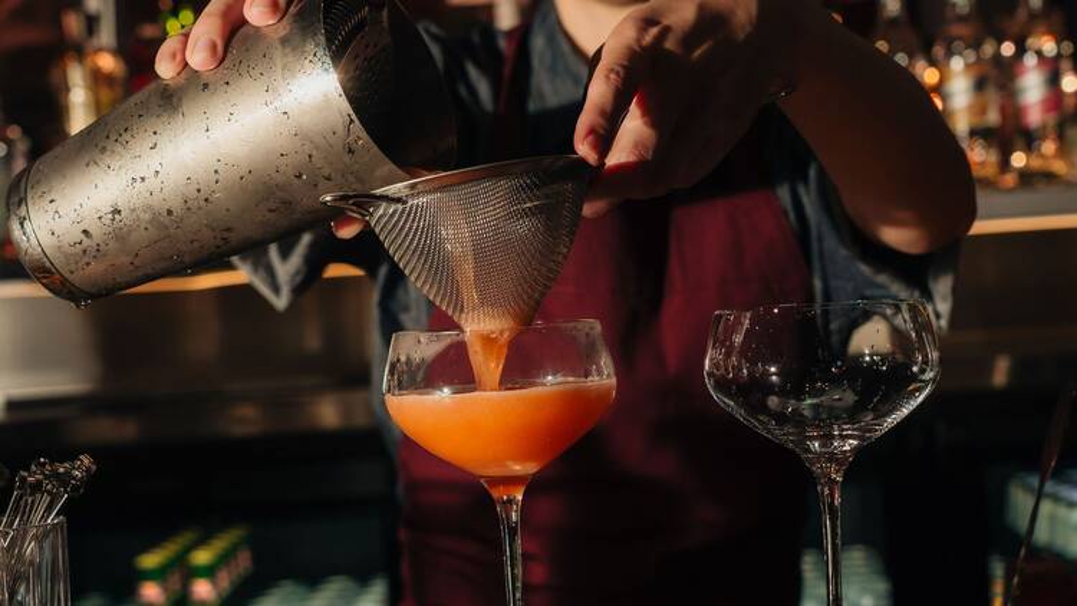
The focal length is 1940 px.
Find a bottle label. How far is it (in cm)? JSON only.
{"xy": [1037, 91], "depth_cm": 160.0}
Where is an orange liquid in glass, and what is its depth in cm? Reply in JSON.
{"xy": [503, 425], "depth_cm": 79.5}
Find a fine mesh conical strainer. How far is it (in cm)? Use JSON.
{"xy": [480, 233], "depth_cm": 75.0}
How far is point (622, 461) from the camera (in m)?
1.032
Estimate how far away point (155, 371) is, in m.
1.792
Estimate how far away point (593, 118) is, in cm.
71.4
